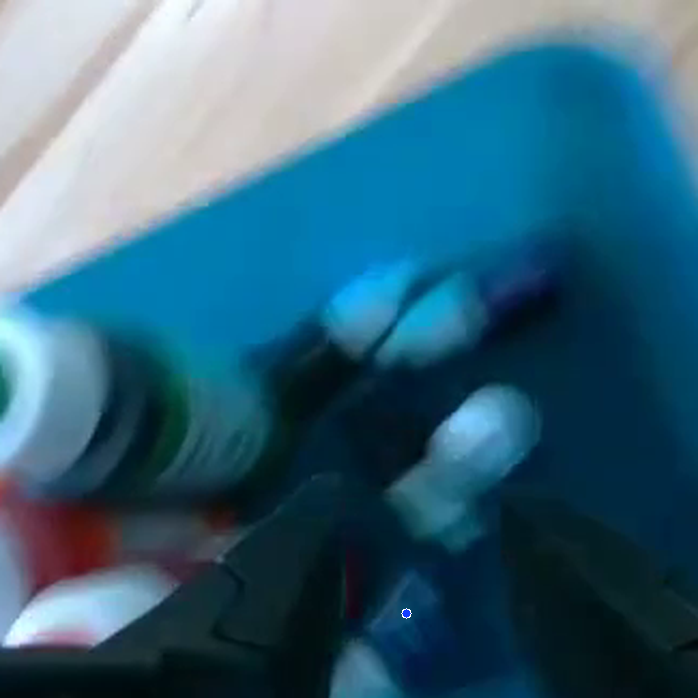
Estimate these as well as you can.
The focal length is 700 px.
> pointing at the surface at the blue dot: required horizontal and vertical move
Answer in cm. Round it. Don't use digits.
Zero centimetres to the left and six centimetres down.
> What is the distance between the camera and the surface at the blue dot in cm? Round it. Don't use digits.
Eighteen centimetres.
